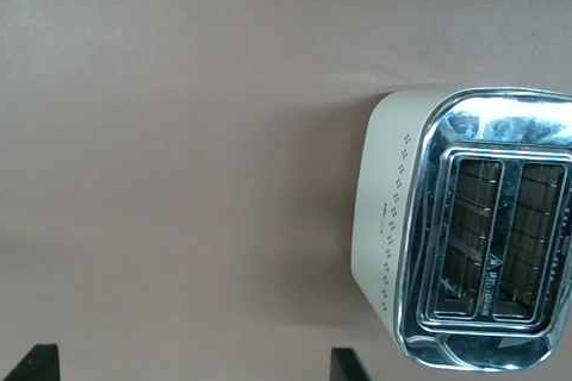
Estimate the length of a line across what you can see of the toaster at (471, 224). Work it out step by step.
True span ≈ 24.7 cm
Opposite edges: (448, 368), (493, 88)
Apparent span = √((493 − 448)² + (368 − 88)²) = 284 px
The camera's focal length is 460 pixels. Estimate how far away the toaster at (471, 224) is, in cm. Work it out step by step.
Distance = focal length × true span ÷ apparent span = 460 × 24.7 ÷ 284 = 40.0 cm
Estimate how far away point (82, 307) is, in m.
0.59
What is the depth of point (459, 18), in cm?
51.7
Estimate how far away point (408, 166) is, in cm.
39.2
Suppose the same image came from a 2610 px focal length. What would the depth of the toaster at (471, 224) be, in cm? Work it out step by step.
Distance = focal length × true span ÷ apparent span = 2610 × 24.7 ÷ 284 = 227.0 cm
